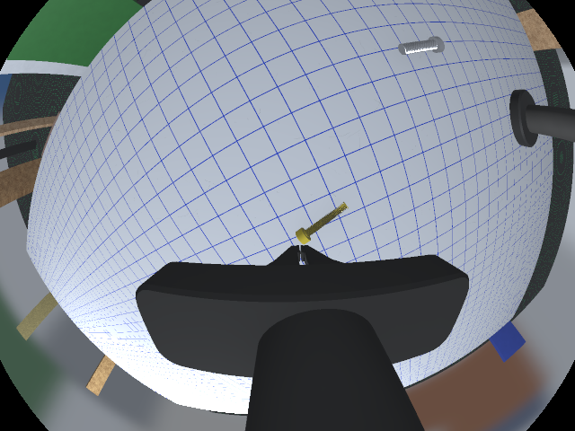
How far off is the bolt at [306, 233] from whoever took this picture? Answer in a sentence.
From the viewpoint of this photo, the bolt at [306, 233] is 18.8 cm away.

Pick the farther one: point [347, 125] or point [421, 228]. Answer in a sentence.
Comparing point [347, 125] with point [421, 228], the object at greater depth is point [421, 228].

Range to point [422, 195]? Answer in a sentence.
The estimated depth of point [422, 195] from the camera is 18.1 cm.

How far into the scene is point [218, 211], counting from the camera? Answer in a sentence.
The scene depth at point [218, 211] is 19.4 cm.

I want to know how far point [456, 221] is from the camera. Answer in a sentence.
Looking through the camera, point [456, 221] is about 19.0 cm away.

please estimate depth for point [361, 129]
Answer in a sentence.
The photo places point [361, 129] at a depth of 16.1 cm.

